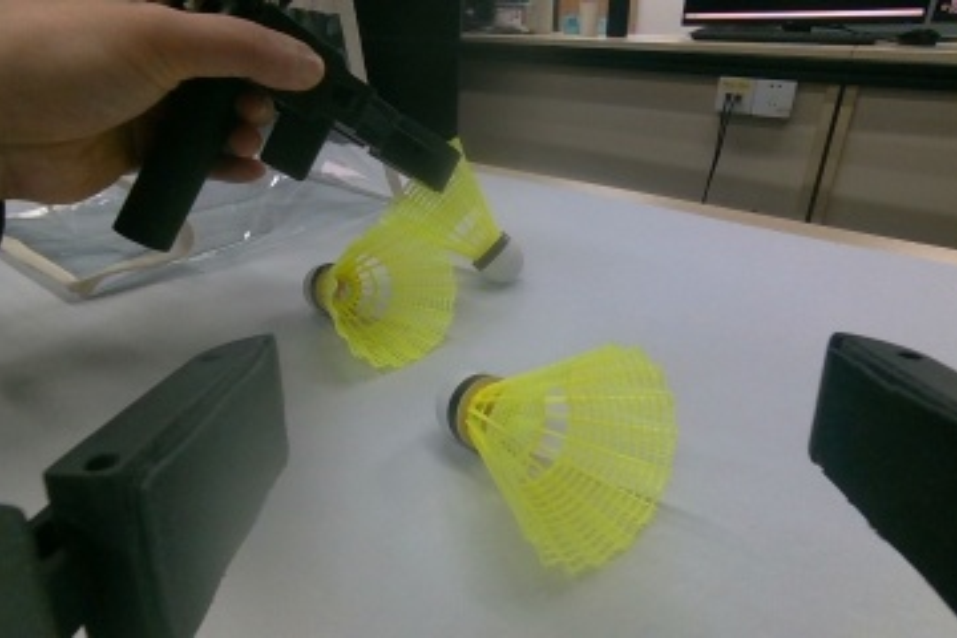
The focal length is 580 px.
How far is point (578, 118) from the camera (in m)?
1.679
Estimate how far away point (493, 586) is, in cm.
16.2
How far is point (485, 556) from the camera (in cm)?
17.1
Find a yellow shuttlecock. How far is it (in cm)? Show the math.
Position in the image: (570, 426)
Edges: (536, 374), (643, 526)
Size in the image = √((643 − 536)² + (526 − 374)²) = 186 px
Real size ≈ 5.9 cm
Distance = focal length × real size ÷ size in the image = 580 × 5.9 ÷ 186 = 18.4 cm
